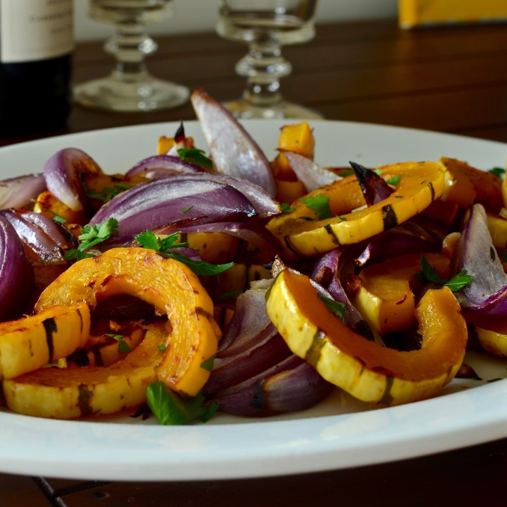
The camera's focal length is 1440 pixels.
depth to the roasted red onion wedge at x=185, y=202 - 56.0 centimeters
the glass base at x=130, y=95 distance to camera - 96.8 centimeters
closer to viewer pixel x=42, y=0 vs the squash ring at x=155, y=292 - the squash ring at x=155, y=292
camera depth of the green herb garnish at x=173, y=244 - 53.3 centimeters
